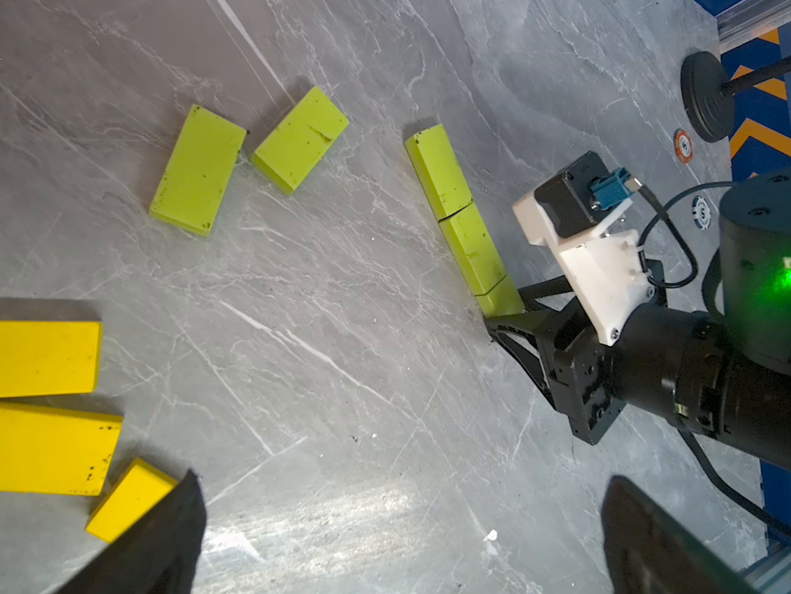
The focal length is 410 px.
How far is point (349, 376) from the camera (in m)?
0.261
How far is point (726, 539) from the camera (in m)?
0.472
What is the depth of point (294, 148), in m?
0.244
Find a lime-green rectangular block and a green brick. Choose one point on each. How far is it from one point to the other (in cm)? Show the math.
Lime-green rectangular block: at (499, 303), depth ≈ 31.5 cm
Green brick: at (430, 148), depth ≈ 29.7 cm
Difference across the image ≈ 11.9 cm
Depth difference = 31.5 - 29.7 = 1.8 cm
Total distance = √(difference across the image² + depth difference²) = √(11.9² + 1.8²) = 12.0 cm
